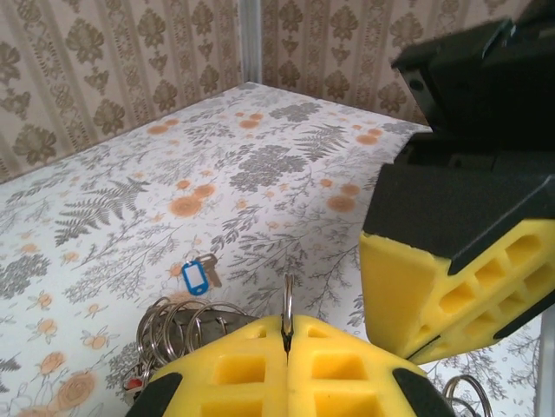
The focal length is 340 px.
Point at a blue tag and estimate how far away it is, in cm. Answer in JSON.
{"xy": [197, 284], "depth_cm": 36.6}
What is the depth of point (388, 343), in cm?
10.9
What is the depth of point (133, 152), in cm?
59.9
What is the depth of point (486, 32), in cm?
10.1
